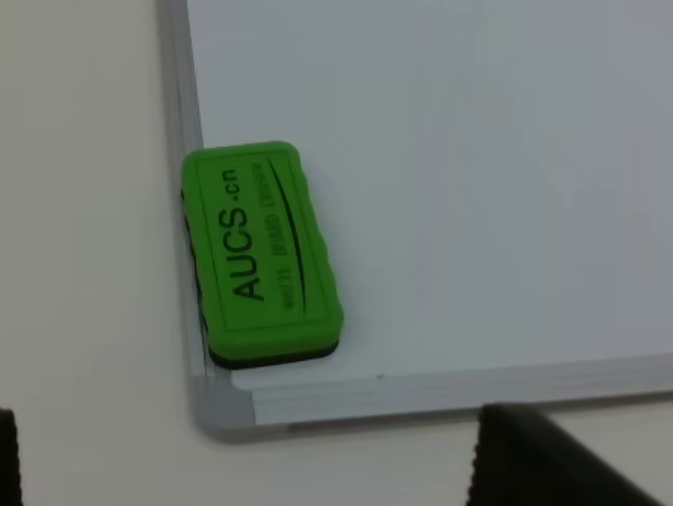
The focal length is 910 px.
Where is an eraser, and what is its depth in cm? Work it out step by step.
Position in the image: (267, 286)
Edges: (195, 264), (323, 242)
Size in the image = √((323 - 195)² + (264 - 242)²) = 130 px
Physical size ≈ 5.9 cm
Distance from the camera = focal length · physical size / size in the image = 910 · 5.9 / 130 = 41.3 cm
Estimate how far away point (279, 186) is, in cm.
43.4
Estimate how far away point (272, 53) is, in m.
0.531
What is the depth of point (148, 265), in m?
0.446
